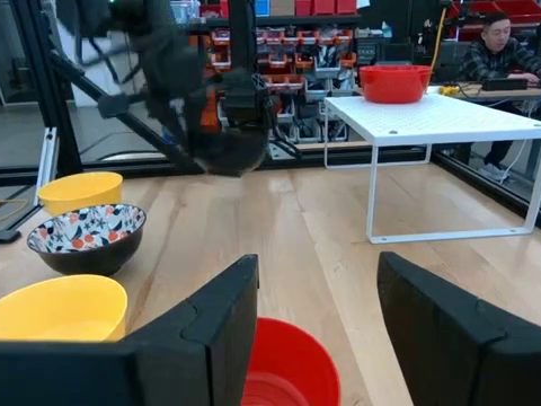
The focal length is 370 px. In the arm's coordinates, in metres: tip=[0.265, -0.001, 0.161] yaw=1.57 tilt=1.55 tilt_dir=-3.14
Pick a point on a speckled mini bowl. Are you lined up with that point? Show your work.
Speckled mini bowl: at (99, 227)
Going straight down, the gripper lands: below the image
Gap right in the image ≈ -0.240 m
Gap up in the image ≈ 0.312 m
Image right, in the arm's axes = (cos(yaw), sin(yaw)) = (cos(1.57), sin(1.57)) = (0.001, 1.000)
Image up, in the arm's axes = (-sin(yaw), cos(yaw)) = (-1.000, 0.001)
Move = gap right × image right + gap up × image up = -0.240 × (0.001, 1.000) + 0.312 × (-1.000, 0.001) = (-0.312, -0.240) m
Target = tip + move = (0.265, -0.001) + (-0.312, -0.240) = (-0.047, -0.241) m
Distance to move = √((-0.312)² + (-0.240)²) = 0.394 m
Lined up (within 0.02 m)? 0.394 ≥ 0.02, so no
